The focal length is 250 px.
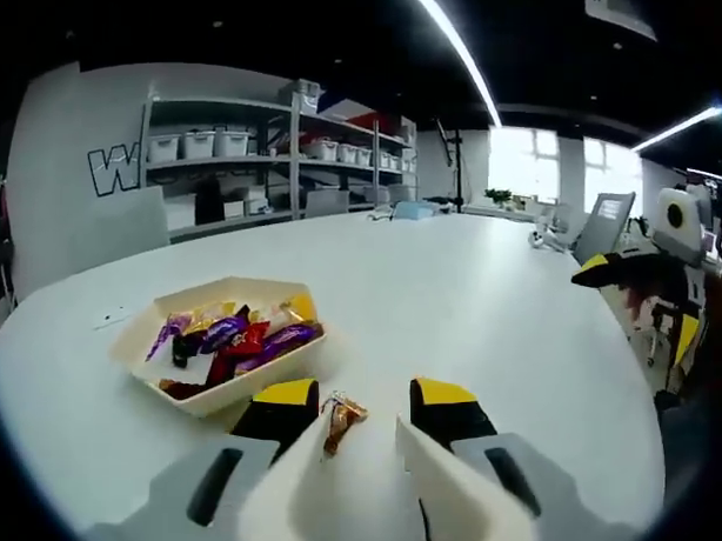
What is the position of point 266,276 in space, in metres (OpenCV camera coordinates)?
(-0.157, 0.011, 0.393)

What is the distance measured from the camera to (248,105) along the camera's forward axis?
5.477ft

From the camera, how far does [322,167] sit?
2.98m

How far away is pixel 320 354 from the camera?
20.2 cm

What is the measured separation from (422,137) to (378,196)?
3.10 m

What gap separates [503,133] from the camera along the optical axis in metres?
4.22

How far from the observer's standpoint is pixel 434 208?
4.570 feet

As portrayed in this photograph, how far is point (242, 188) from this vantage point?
2.17 m

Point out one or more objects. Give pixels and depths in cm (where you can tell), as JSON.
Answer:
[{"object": "table", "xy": [474, 306], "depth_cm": 28.2}, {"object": "brown-gold wrapped candy", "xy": [338, 418]}]

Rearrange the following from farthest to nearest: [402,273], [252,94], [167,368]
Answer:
[252,94] → [402,273] → [167,368]

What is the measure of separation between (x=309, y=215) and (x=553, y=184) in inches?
195.28

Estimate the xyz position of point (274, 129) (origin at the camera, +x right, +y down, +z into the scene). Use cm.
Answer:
(-104.4, -169.7, 253.6)

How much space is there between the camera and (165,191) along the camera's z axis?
5.499 feet

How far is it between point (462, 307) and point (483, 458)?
255 mm

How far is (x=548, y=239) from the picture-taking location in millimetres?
603

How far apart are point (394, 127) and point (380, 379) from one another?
494.6cm

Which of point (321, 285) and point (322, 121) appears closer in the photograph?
point (321, 285)

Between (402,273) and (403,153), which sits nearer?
(402,273)
